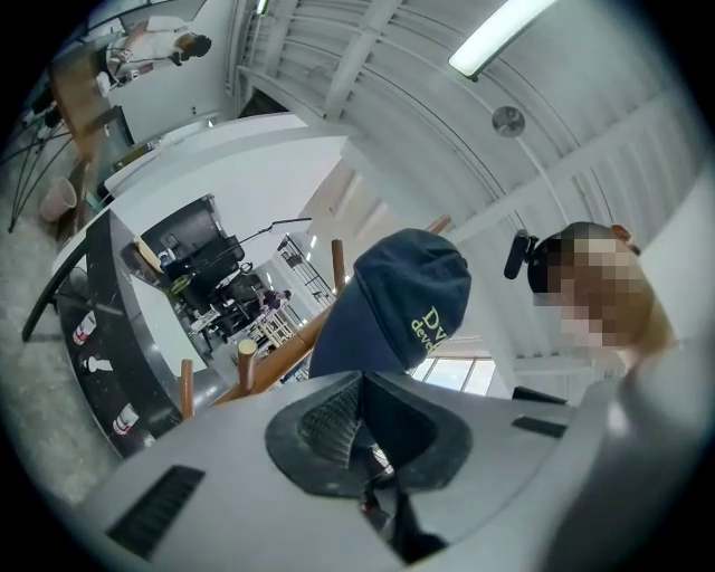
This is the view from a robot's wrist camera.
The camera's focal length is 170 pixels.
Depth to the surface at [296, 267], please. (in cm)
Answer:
742.0 centimetres.
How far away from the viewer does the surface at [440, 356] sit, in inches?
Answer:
243.6 inches.
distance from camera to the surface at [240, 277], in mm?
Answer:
2026 millimetres.
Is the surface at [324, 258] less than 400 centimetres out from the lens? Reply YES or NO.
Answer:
NO.
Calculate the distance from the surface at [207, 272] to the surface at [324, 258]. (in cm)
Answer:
651.1 centimetres.
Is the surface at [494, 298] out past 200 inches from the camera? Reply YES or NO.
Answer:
NO.
